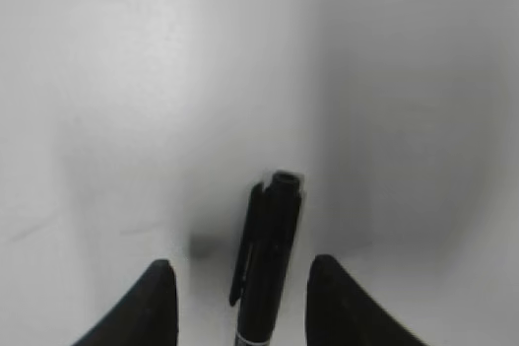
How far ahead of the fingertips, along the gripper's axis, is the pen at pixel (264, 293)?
0.8 centimeters
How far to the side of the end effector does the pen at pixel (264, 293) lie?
Right: 0.6 centimeters
